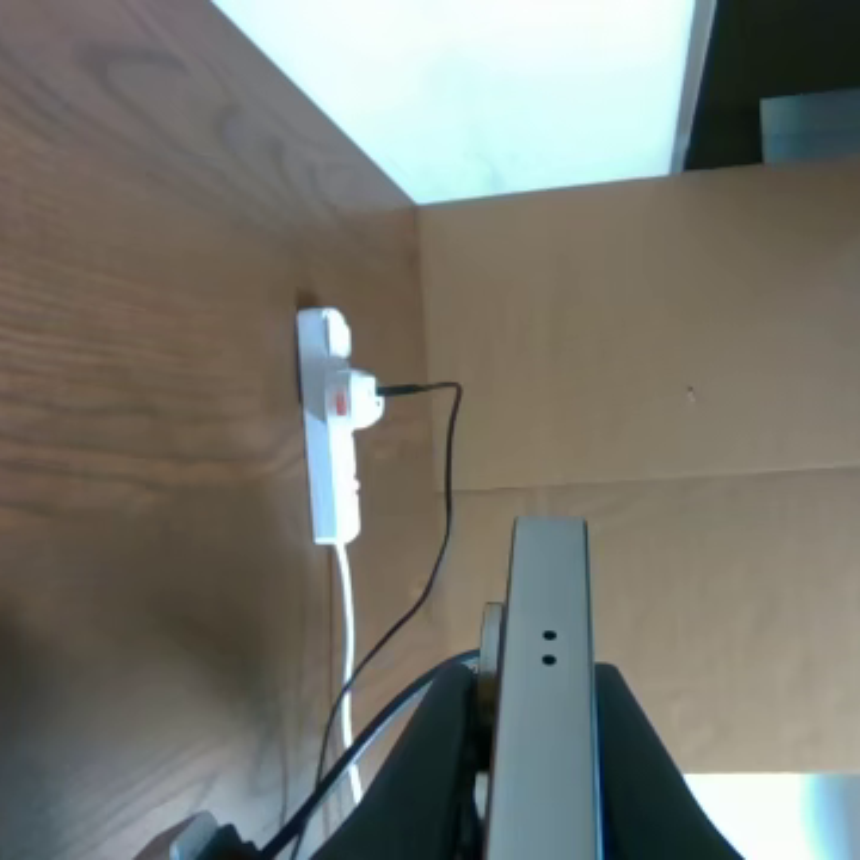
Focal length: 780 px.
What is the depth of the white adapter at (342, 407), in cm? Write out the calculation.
Physical size: about 20.5 cm
Endpoints: (334, 309), (354, 535)
Apparent size = sqrt((354 - 334)^2 + (535 - 309)^2) = 227 px
Distance from the camera = focal length * physical size / apparent size = 780 * 20.5 / 227 = 70.4 cm
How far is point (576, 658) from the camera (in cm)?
7.9
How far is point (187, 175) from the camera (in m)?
0.513
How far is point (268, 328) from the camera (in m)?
0.619
